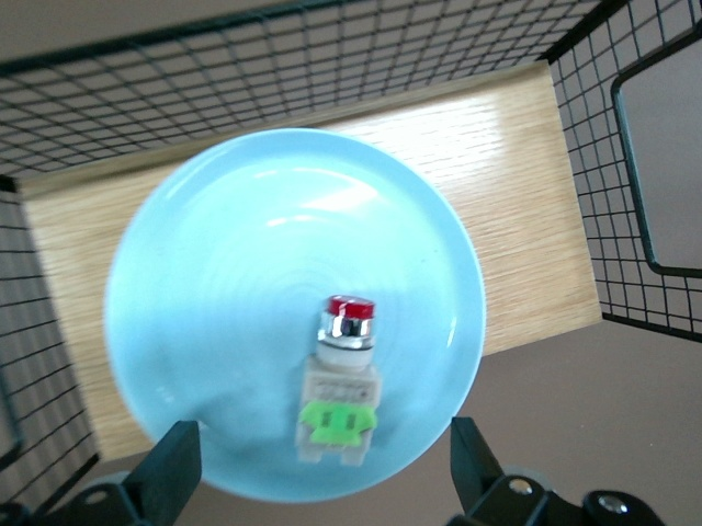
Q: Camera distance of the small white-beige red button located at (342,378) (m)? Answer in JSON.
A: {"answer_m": 0.199}
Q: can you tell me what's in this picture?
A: a push button with a red cap, a silver collar and a green clip sits on a light blue plate on a wooden board, with black wire mesh around it and dark gripper fingers at the bottom edge.
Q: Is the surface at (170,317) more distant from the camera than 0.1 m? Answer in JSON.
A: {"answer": true}
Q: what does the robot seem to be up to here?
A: it looks like the gripper is either about to pick something up from the plate or has just put it there.
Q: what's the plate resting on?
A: it's on a light wooden board with black wire mesh around it.
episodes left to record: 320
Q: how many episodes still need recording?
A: 320 episodes
